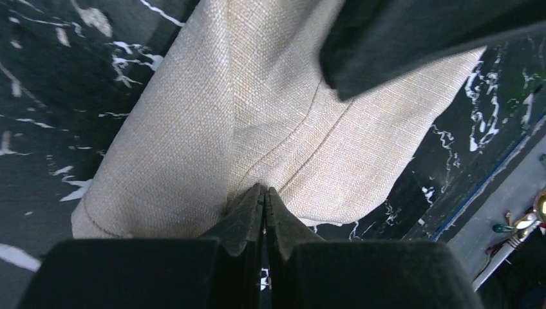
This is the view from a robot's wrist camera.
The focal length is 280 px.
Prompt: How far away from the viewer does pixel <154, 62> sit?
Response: 100 mm

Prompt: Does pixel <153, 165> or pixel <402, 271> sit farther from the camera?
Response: Pixel <153, 165>

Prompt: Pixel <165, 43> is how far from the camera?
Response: 98 mm

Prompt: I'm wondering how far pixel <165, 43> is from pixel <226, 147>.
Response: 44 mm

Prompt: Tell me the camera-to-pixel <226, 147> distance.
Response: 113 mm

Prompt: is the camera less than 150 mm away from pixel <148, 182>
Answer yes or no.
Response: Yes

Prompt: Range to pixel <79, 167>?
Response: 103 mm

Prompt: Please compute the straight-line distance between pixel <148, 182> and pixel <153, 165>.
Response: 8 mm

